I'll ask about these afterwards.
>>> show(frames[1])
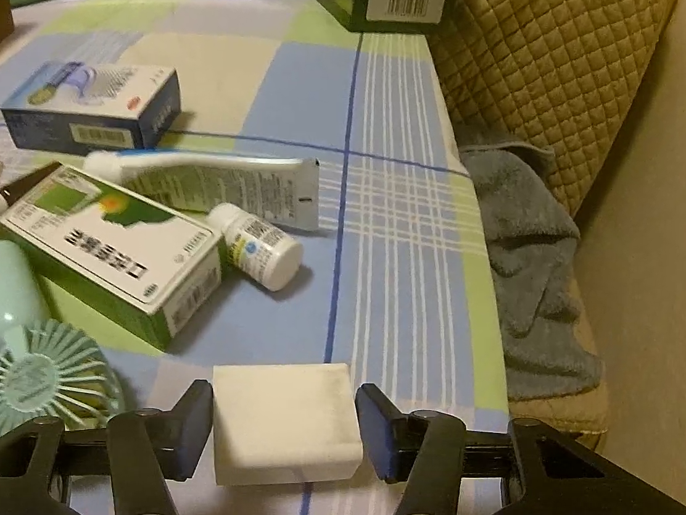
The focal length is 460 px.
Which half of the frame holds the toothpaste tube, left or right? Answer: left
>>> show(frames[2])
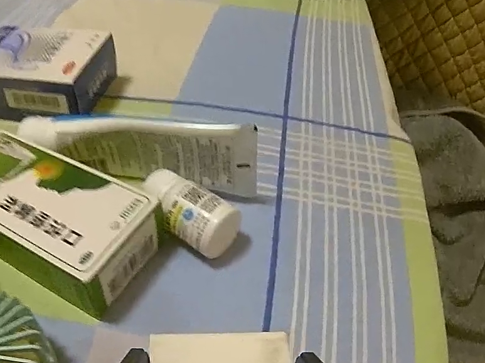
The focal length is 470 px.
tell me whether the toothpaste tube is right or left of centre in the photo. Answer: left
